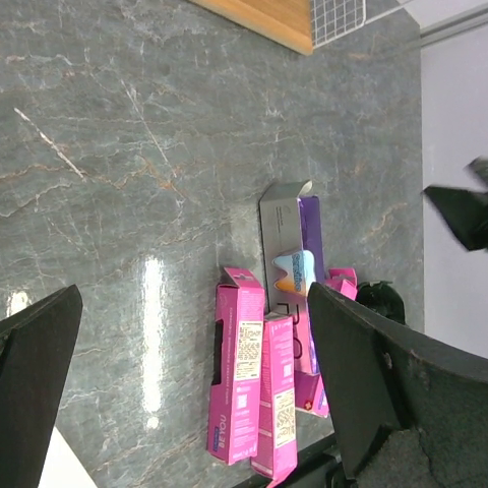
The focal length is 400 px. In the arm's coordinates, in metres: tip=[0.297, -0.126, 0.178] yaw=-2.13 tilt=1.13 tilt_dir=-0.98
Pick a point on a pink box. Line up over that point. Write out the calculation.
Pink box: at (275, 462)
Spot straight below the gripper: (35, 288)
Error right in the image ~ 0.231 m
Error up in the image ~ -0.175 m
Image right, in the arm's axes = (cos(yaw), sin(yaw)) = (cos(-2.13), sin(-2.13)) = (-0.531, -0.848)
Image up, in the arm's axes = (-sin(yaw), cos(yaw)) = (0.848, -0.531)
Move = error right * image right + error up * image up = 0.231 * (-0.531, -0.848) + (-0.175) * (0.848, -0.531) = (-0.271, -0.103) m
New position = tip + move = (0.297, -0.126) + (-0.271, -0.103) = (0.026, -0.229) m
Length of the move = sqrt((-0.271)**2 + (-0.103)**2) = 0.290 m
Lined up before the move (within 0.02 m)? 0.290 >= 0.02, so no
